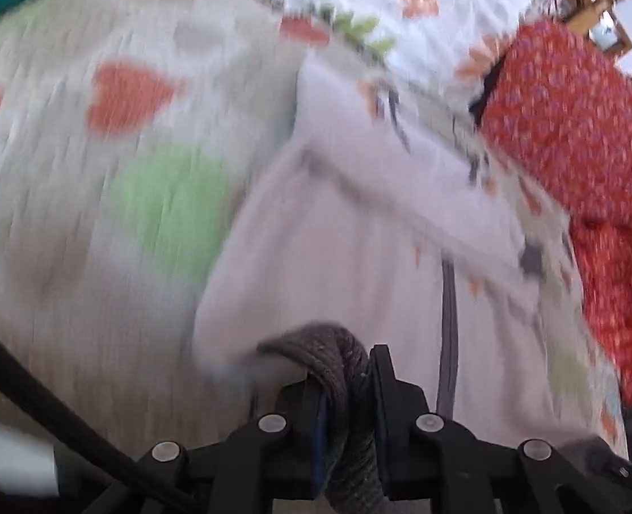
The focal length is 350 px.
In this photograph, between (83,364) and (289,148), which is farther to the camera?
(289,148)

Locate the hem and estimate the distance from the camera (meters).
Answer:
[338,354], 0.114 meters

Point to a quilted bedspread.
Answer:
(43, 179)

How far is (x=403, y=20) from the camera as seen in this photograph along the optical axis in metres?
0.445

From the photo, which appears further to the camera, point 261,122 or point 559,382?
point 559,382

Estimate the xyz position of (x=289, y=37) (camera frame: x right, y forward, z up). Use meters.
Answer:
(-0.040, 0.381, 0.278)

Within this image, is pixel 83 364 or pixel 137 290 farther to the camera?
pixel 137 290

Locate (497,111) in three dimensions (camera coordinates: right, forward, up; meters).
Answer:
(0.390, 0.642, 0.323)

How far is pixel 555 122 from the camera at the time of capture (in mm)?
610

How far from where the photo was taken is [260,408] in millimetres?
160

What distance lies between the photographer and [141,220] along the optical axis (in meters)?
0.174

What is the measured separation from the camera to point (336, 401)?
9.9 centimetres

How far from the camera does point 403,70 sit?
1.653 feet

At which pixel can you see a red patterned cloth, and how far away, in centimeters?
(582,122), 57.8 centimeters

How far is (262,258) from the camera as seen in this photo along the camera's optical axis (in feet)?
0.657

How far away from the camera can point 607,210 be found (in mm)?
713

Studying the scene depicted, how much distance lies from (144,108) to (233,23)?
200mm

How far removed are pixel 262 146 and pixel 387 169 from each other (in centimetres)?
11.8

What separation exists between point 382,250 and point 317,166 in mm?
82

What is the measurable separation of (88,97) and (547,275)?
2.118ft
